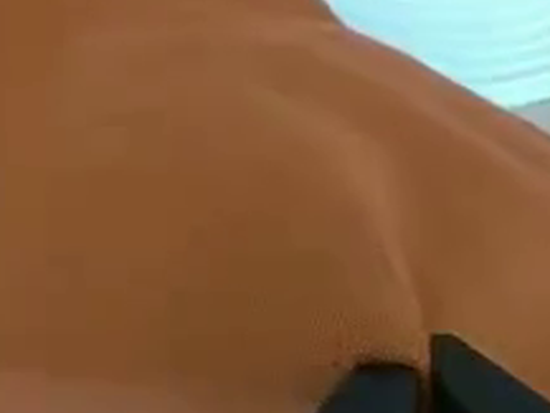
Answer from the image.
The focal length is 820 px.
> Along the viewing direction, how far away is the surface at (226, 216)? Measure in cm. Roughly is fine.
About 14cm
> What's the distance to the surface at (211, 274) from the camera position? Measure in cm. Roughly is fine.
About 14cm
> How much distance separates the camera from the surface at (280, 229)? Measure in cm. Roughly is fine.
About 13cm
